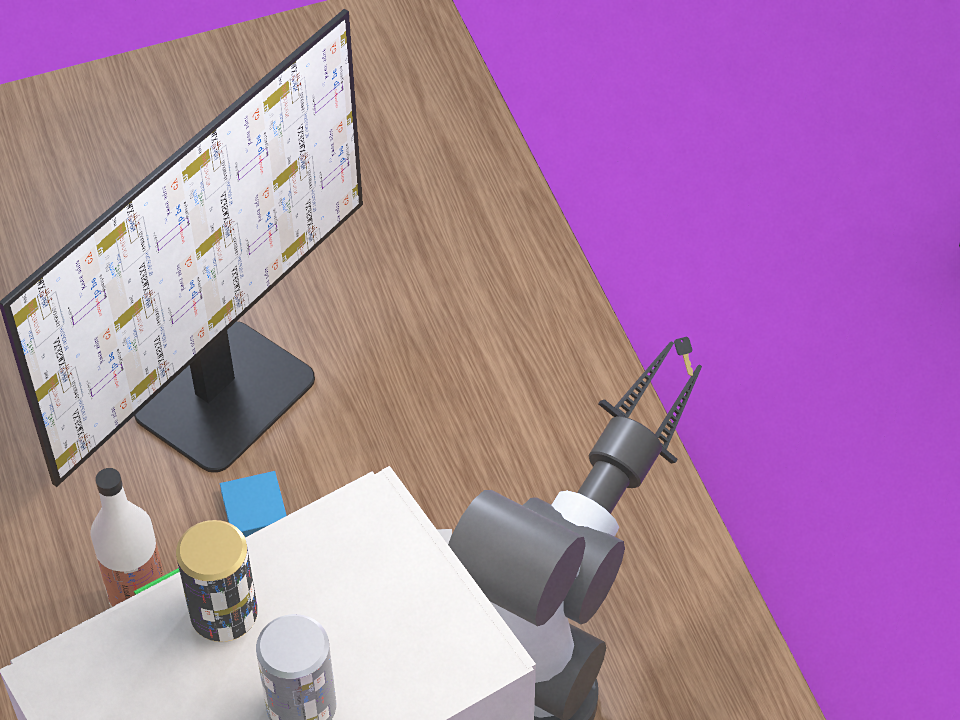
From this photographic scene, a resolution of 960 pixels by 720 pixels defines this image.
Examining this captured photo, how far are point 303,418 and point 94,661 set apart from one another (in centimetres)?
95.1

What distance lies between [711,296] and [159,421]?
157.4cm

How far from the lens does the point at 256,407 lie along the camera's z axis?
2.965 m

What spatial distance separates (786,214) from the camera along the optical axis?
14.276 feet

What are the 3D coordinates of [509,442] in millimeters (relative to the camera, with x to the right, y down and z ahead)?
(41, 114, 2940)

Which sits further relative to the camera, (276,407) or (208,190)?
(276,407)

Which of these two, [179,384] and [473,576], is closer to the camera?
[473,576]

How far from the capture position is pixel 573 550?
2273mm

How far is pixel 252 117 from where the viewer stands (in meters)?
2.661

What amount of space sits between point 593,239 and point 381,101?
106.8cm

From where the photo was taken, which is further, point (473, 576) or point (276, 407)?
point (276, 407)

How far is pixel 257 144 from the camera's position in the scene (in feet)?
8.871

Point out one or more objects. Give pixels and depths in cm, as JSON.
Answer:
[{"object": "key", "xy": [684, 350], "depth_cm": 258.7}, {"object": "monitor", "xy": [194, 275], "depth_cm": 274.3}]

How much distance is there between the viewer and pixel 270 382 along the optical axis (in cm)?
299.1

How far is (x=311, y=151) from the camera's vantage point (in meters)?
2.824

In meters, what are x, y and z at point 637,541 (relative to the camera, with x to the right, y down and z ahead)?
(0.210, 0.242, 2.843)

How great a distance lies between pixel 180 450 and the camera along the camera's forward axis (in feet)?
9.592

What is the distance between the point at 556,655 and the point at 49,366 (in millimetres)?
702
